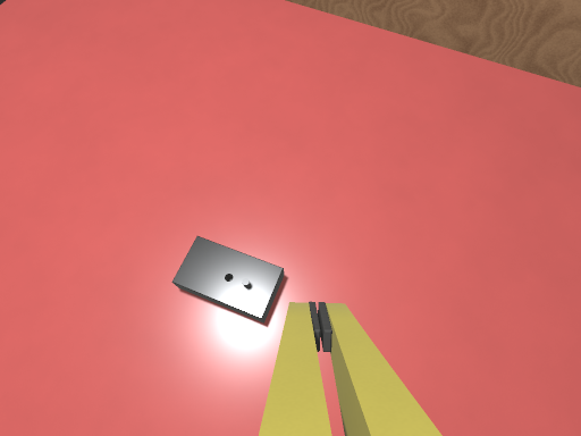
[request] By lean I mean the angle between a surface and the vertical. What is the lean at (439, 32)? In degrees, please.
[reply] 0 deg
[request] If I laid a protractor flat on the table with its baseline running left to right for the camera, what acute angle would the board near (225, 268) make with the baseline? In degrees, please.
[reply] 22 deg
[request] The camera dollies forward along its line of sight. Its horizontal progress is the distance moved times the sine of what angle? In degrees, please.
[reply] 26 deg
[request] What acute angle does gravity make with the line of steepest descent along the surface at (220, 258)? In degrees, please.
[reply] 90 deg
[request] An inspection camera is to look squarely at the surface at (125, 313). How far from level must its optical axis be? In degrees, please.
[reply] 90 deg
